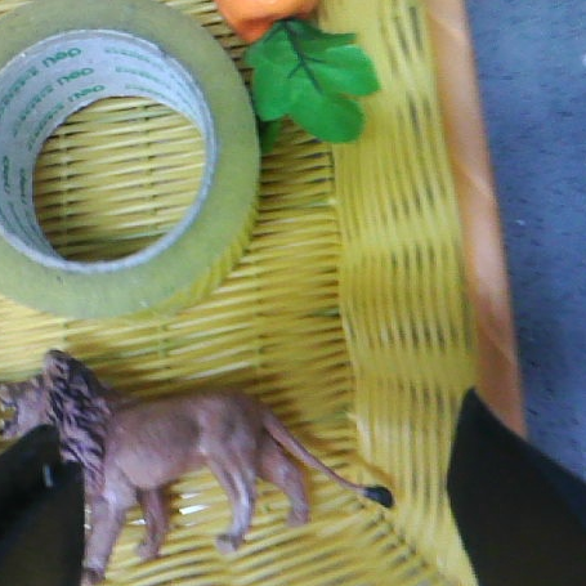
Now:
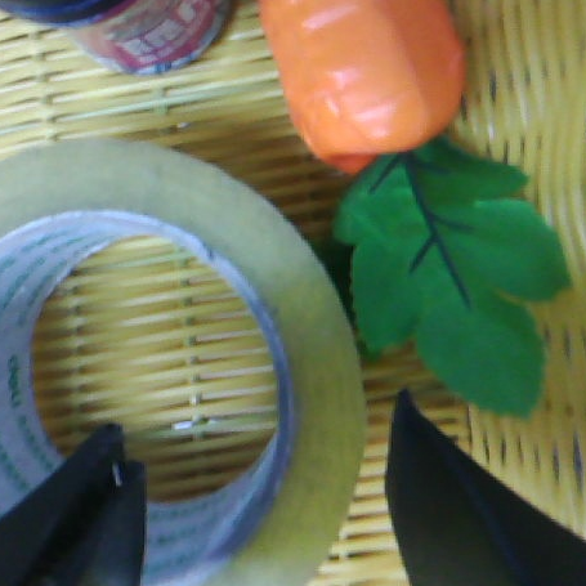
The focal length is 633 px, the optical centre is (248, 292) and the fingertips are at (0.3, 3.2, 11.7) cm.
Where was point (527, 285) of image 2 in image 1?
[355, 87]
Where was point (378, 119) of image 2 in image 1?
out of view
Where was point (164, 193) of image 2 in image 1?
[136, 19]
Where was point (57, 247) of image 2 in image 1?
[62, 79]
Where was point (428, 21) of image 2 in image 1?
out of view
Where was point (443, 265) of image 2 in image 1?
[307, 76]
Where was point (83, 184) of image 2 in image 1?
[86, 13]
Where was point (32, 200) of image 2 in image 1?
[54, 22]
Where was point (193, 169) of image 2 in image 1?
[155, 5]
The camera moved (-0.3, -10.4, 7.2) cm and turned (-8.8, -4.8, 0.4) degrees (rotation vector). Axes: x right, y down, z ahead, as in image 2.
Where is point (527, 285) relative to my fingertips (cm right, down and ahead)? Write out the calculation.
In image 1: (355, 87)
Lens distortion: small
With the camera's turn undone = (355, 87) rotated by (8.8, 4.8, -0.4) degrees = (418, -33)
Shift in y = -33 - 285 = -318 px
Pixels from centre = -33 - 292 = -325 px
Depth = (focal length * move down - pixels from centre * move ahead) / shift = (633 * (-10.4) - (-325) * 7.2) / (-318) = (-6583.2 - (-2340)) / (-318) = -4243.2 / (-318) = 13.3 cm
Right of the camera = (x - centre x) * depth / focal length = (527 - 248) * 13.3 / 633 = 5.9 cm
Down from the camera = (y - centre y) * depth / focal length = (285 - 292) * 13.3 / 633 = -0.1 cm
From the fingertips = (right, down, depth) - fingertips = (5.9, -0.1, 13.3) - (0.3, 3.2, 11.7) = (5.6, -3.3, 1.6) cm
Is that point where the fingertips would close? no
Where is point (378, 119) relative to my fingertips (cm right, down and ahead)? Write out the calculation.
In image 1: out of view, so can't triangulate
Depth by eye ~ 13.8 cm
Right of the camera = (x - centre x) * depth / focal length = (378 - 248) * 13.8 / 633 = 2.8 cm
Down from the camera = (y - centre y) * depth / focal length = (119 - 292) * 13.8 / 633 = -3.8 cm
From the fingertips = (right, down, depth) - fingertips = (2.8, -3.8, 13.8) - (0.3, 3.2, 11.7) = (2.5, -7.0, 2.1) cm
Is that point where the fingertips would close? no
